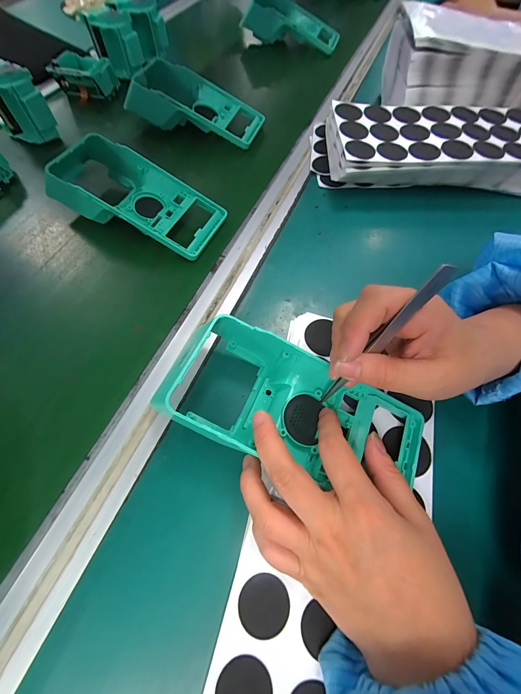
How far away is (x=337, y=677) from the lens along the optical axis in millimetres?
145

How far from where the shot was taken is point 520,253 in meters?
0.211

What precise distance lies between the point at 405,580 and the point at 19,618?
8.72 inches

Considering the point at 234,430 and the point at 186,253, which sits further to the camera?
the point at 186,253

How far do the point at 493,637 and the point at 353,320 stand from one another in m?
0.156

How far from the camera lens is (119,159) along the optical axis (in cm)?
33.4

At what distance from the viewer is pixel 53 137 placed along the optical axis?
15.44 inches

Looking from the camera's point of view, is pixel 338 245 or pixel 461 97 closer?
pixel 338 245

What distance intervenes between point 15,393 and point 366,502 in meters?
0.284

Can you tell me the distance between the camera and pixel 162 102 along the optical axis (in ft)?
1.270

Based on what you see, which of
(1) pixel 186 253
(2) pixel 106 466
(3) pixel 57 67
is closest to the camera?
(2) pixel 106 466

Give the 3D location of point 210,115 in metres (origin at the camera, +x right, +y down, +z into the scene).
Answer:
(-0.073, -0.336, 0.419)

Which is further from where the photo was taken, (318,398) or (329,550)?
(318,398)

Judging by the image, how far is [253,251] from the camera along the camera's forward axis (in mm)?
313

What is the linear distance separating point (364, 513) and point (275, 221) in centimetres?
30.0

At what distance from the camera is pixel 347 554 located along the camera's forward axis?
144 mm

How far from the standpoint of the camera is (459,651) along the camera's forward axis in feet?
0.399

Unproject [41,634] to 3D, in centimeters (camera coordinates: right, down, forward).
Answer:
(-12.9, 16.9, 17.0)

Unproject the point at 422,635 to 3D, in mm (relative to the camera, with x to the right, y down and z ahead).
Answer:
(71, 126, 126)

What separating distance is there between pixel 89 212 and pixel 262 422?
0.296 m

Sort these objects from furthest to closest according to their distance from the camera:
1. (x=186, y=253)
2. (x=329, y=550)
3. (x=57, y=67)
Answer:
(x=57, y=67) > (x=186, y=253) > (x=329, y=550)

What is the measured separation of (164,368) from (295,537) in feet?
0.533

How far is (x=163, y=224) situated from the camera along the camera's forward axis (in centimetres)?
30.7
